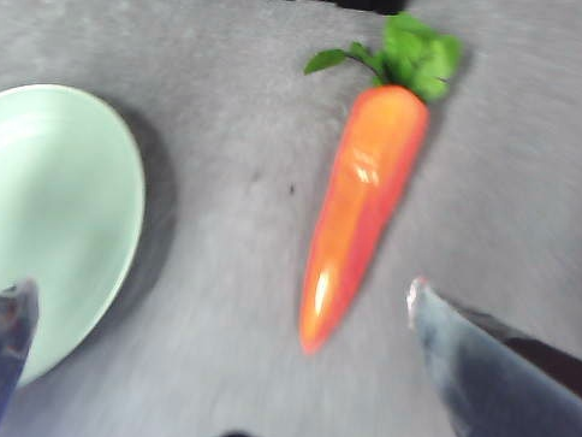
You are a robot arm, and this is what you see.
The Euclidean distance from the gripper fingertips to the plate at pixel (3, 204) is twenty-nine centimetres.
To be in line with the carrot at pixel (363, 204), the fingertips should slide seven centimetres right.
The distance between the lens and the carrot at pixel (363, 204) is twenty-seven centimetres.
